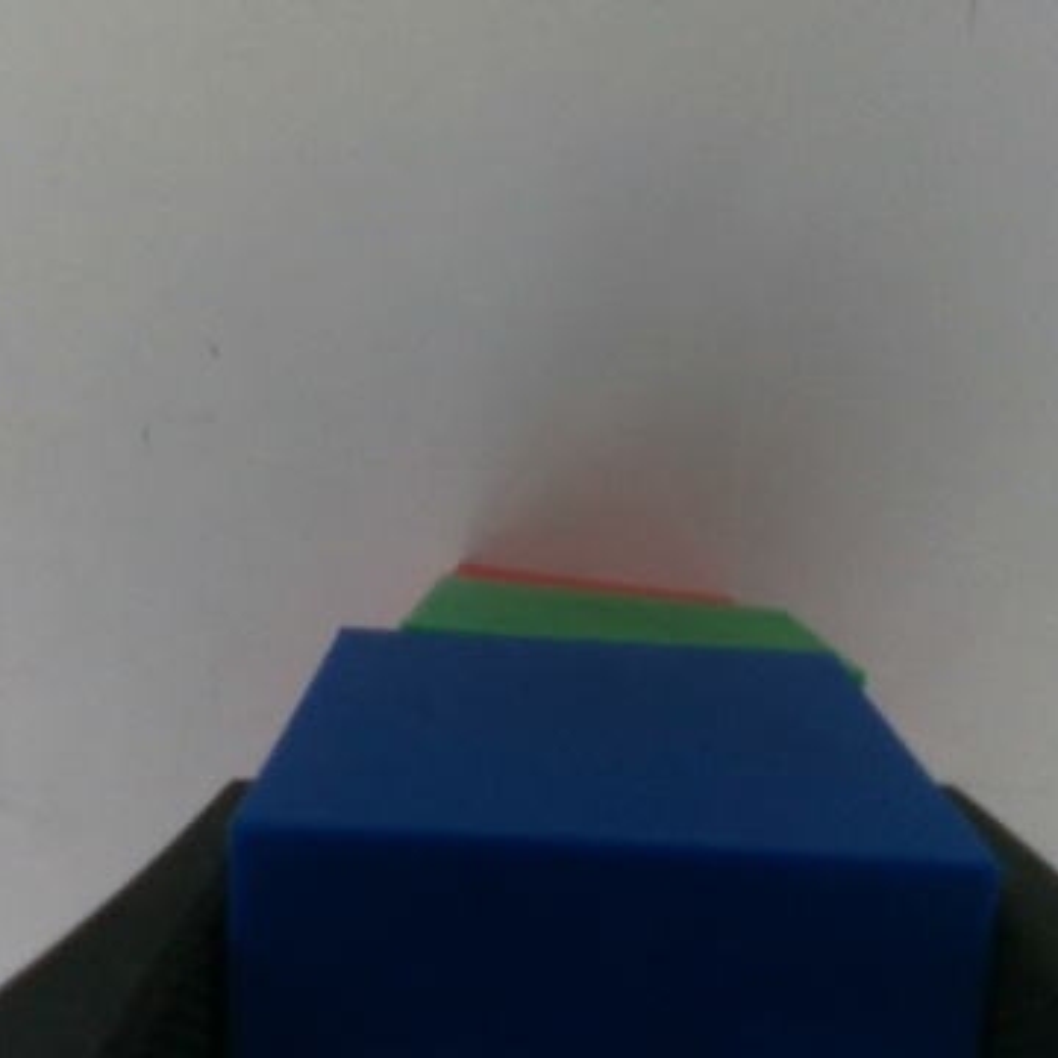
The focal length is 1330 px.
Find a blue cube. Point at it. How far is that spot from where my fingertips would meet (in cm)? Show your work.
Where the fingertips would meet: at (580, 880), depth ~ 11.9 cm
Blue cube: at (609, 839), depth ~ 10.1 cm
Ahead = object depth - fingertip depth = 10.1 - 11.9 = -1.8 cm
Right of the fingertips ~ 0.1 cm
Down from the fingertips ~ -0.8 cm
Straight-line distance = sqrt(ahead**2 + right**2 + down**2) = sqrt((-1.8)**2 + 0.1**2 + (-0.8)**2) = 2.0 cm
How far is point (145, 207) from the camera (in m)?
0.231
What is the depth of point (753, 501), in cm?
23.5
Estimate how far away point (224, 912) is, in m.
0.096
